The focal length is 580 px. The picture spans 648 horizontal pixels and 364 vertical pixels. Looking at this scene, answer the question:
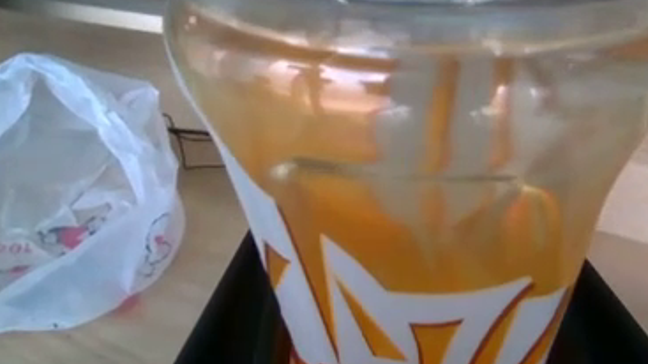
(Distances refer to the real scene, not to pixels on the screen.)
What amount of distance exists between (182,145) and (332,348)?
2.340 feet

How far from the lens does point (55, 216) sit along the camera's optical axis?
59.1 cm

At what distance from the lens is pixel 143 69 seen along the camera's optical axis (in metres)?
0.81

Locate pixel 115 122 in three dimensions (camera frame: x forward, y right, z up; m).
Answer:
(0.552, -0.191, 0.053)

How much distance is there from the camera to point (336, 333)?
0.08 m

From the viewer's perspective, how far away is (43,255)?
0.53 metres

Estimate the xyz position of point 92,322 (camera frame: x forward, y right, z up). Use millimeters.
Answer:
(447, -177, -109)

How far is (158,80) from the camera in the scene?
2.637 feet

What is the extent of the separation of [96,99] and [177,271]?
18.2 centimetres

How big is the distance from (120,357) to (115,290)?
0.06 metres

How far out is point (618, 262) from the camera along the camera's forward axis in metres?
0.50

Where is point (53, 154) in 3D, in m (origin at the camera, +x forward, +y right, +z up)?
(0.640, -0.288, 0.027)

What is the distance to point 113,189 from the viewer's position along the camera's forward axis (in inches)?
24.50

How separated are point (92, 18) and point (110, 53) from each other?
0.12 metres

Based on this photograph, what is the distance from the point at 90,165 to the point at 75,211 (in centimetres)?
7.8

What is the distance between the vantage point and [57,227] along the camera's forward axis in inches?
22.65

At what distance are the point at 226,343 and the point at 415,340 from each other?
30 mm

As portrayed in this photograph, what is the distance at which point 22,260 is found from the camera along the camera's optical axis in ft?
1.72
